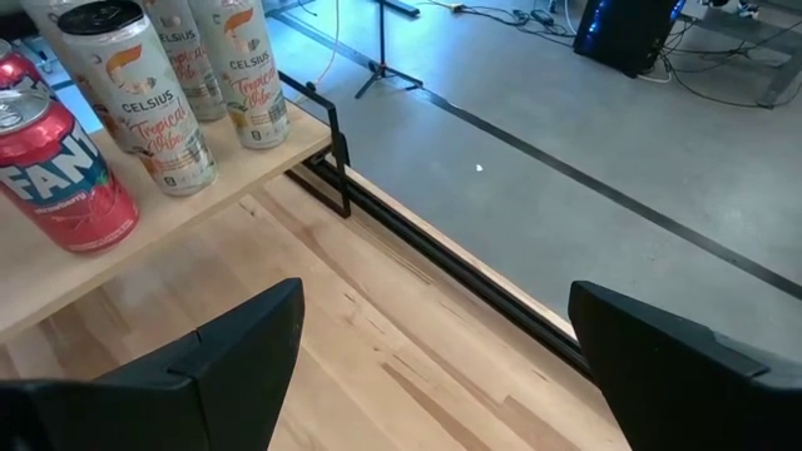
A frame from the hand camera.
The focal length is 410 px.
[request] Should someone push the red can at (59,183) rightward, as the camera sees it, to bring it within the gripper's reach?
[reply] yes
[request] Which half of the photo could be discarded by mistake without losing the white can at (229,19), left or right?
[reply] right
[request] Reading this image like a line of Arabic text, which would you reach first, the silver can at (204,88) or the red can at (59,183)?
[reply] the silver can
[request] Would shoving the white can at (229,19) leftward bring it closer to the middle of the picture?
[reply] no
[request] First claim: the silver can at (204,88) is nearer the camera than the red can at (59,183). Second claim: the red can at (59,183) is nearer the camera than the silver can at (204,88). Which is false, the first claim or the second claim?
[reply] the first claim
